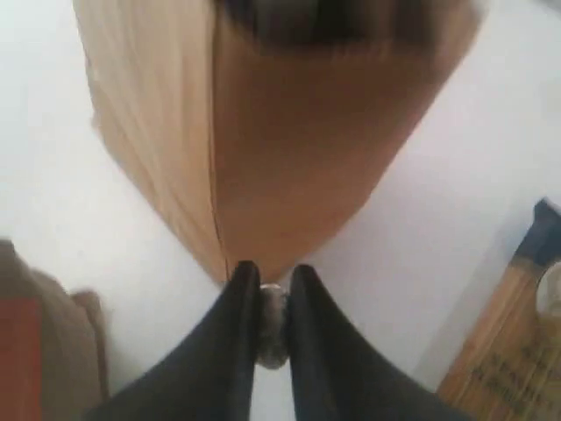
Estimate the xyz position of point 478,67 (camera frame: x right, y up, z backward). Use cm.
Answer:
(20.2, 12.6, -44.3)

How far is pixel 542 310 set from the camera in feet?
1.044

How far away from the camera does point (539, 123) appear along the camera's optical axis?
417 mm

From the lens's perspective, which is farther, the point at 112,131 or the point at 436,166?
the point at 436,166

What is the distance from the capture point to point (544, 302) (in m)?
0.321

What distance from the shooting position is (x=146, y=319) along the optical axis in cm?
32.4

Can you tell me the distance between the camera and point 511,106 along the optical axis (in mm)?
424

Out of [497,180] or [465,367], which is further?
[497,180]

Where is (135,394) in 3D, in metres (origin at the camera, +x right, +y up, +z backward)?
(-0.022, -0.031, -0.066)

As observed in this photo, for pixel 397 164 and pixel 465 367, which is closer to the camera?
pixel 465 367

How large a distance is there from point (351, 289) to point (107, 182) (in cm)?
22.2

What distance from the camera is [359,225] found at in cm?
36.4

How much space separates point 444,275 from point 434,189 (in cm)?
7.8

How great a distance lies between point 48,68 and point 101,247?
18.9cm

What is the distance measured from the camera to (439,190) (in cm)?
38.3

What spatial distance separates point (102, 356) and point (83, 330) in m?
0.033

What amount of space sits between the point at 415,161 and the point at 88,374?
308mm

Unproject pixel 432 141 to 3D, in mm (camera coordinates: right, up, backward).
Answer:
(143, 46, -405)

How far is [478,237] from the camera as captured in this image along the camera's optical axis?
1.202 ft

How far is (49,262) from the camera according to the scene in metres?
0.338

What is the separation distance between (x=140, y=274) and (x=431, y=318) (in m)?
0.228
